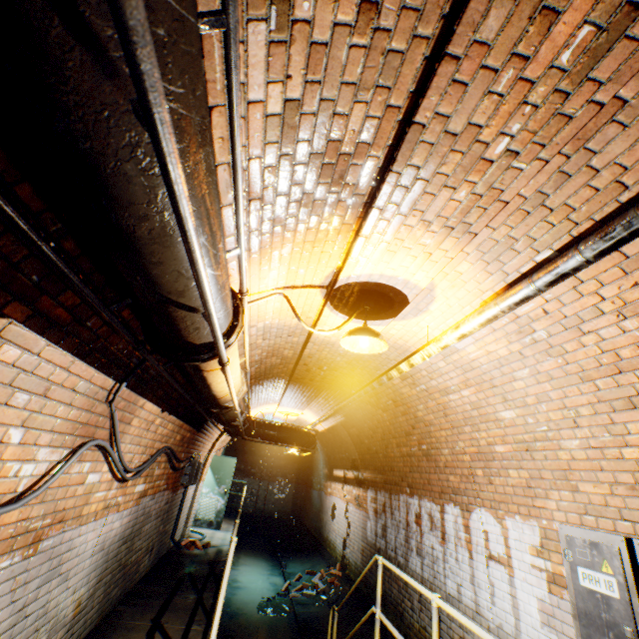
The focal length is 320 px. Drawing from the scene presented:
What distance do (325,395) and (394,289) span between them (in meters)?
5.46

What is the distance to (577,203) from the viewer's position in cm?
200

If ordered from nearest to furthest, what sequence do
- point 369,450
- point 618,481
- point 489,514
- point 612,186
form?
1. point 612,186
2. point 618,481
3. point 489,514
4. point 369,450

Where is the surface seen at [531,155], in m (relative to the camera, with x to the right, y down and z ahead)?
(1.16, -0.90, 1.75)

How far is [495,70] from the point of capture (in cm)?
143

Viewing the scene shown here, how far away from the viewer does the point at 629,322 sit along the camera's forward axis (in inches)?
89.3

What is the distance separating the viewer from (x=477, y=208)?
212cm

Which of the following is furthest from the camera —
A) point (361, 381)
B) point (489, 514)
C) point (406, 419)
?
point (361, 381)

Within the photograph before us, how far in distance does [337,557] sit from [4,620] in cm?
958

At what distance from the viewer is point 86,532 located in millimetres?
3092

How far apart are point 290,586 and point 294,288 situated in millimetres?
9465

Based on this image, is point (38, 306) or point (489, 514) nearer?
point (38, 306)

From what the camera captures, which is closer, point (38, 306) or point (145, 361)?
point (38, 306)

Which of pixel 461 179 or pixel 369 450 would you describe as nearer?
pixel 461 179

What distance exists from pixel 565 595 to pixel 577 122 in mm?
3984

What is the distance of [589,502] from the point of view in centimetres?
289

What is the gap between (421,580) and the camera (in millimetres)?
5301

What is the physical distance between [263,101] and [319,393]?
683 cm

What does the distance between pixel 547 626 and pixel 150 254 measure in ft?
15.5

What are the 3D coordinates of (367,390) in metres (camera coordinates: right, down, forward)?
(0.78, 1.15, 5.13)

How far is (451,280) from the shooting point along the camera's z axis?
9.82 feet

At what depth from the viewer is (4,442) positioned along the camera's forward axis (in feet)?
5.84

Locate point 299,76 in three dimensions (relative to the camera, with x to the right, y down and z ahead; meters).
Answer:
(-0.10, -1.13, 1.49)
